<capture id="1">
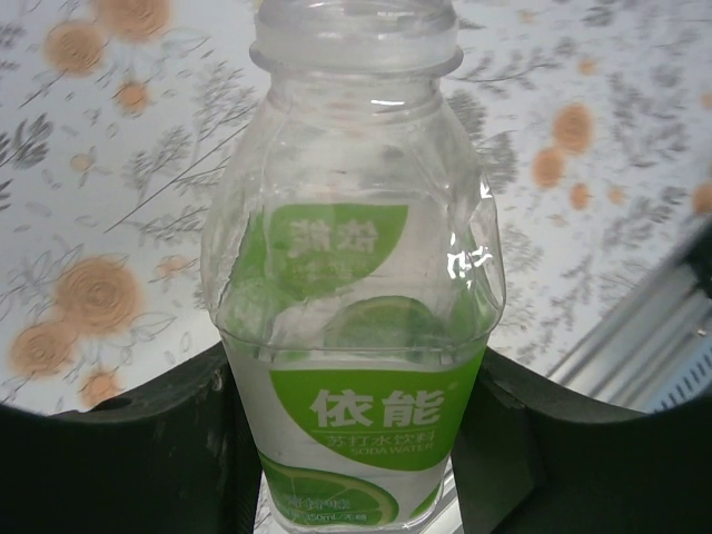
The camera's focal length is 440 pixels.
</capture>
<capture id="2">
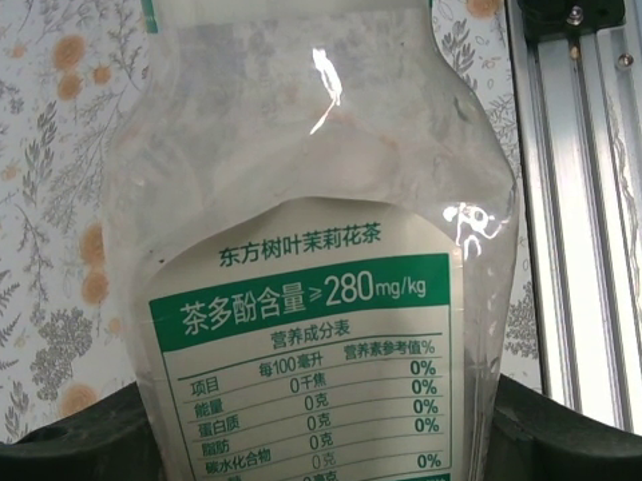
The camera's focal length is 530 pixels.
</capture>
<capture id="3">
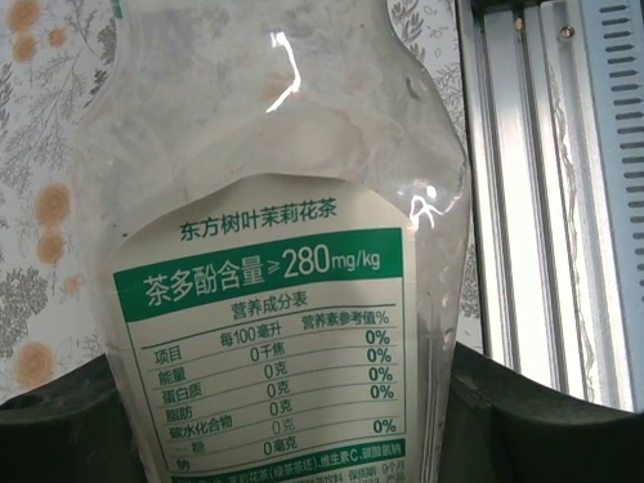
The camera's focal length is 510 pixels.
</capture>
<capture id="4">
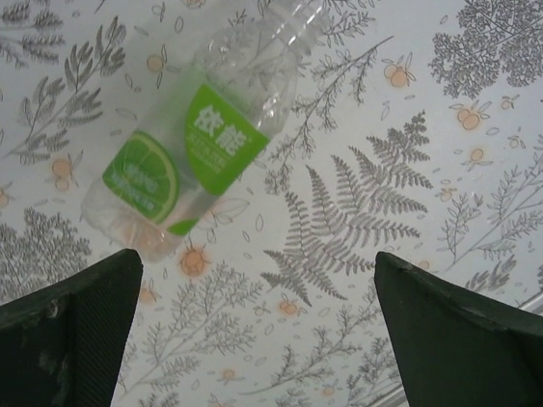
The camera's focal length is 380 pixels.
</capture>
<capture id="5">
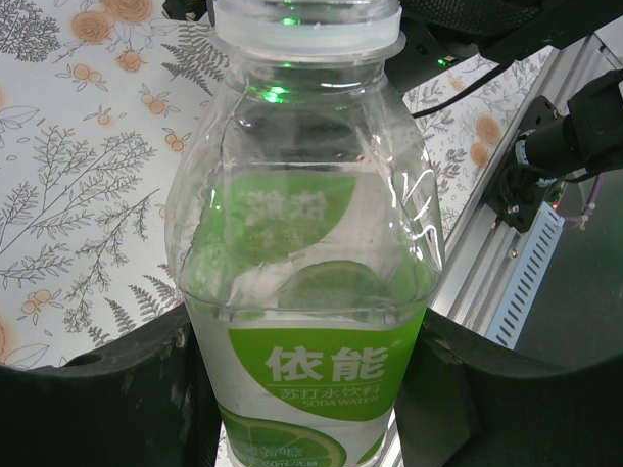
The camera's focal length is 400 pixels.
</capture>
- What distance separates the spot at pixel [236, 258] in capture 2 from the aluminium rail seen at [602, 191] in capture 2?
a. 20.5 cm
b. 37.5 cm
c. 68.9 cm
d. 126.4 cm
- b
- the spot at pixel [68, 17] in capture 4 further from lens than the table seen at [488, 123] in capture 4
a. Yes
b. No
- b
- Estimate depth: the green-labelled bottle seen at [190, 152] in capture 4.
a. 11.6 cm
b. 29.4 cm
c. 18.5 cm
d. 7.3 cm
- c
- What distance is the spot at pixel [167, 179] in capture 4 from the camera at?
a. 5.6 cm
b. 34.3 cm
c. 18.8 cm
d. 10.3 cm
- c
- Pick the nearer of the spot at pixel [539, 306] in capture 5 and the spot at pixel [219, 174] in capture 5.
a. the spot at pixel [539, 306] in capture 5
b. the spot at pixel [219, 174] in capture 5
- b
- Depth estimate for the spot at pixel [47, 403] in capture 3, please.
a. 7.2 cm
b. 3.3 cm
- a
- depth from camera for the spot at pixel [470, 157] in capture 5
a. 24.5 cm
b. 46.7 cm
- b
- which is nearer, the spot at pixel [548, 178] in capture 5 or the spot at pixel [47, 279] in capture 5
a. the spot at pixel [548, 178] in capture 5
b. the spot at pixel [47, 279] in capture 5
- b
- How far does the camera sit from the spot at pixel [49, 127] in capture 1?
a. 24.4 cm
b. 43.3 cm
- a
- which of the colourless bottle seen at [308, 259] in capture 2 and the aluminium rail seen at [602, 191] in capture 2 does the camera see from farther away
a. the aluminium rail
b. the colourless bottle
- a
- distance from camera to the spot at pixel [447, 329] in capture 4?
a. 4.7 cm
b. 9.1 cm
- b
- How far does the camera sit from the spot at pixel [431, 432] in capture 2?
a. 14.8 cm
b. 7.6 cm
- b
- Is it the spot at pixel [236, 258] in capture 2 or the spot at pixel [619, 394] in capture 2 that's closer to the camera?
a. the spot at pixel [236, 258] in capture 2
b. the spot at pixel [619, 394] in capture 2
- a
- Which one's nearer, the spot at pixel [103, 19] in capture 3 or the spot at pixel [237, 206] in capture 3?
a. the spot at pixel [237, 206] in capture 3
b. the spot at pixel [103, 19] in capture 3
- a
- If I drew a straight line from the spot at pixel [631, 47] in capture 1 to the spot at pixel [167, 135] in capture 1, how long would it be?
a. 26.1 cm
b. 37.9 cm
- b
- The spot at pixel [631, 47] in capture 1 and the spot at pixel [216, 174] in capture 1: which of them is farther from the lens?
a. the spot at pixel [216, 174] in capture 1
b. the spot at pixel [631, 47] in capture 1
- b
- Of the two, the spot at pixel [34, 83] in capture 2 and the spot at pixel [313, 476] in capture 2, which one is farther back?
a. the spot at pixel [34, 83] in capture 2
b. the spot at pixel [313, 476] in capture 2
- a
